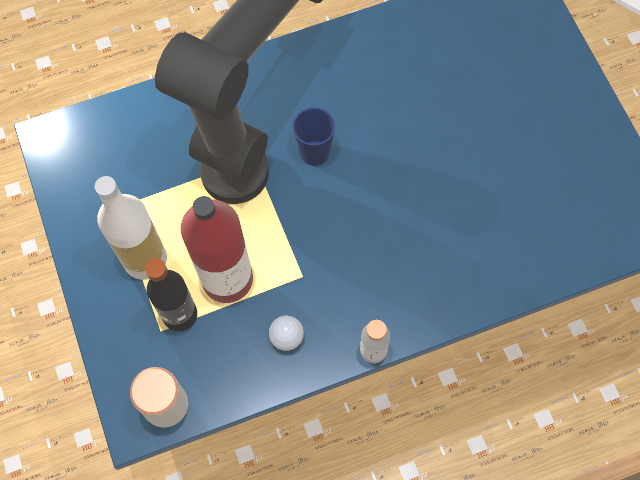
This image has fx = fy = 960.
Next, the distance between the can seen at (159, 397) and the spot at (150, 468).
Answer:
approx. 0.83 m
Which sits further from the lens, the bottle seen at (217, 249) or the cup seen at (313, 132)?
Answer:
the cup
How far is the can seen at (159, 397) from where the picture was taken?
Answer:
approx. 1.44 m
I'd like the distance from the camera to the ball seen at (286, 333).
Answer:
approx. 1.53 m
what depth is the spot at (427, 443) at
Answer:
approx. 2.22 m
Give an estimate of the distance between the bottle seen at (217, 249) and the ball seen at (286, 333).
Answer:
approx. 0.22 m
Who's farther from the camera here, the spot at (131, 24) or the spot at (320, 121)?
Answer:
the spot at (131, 24)
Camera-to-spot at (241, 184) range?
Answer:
approx. 1.65 m
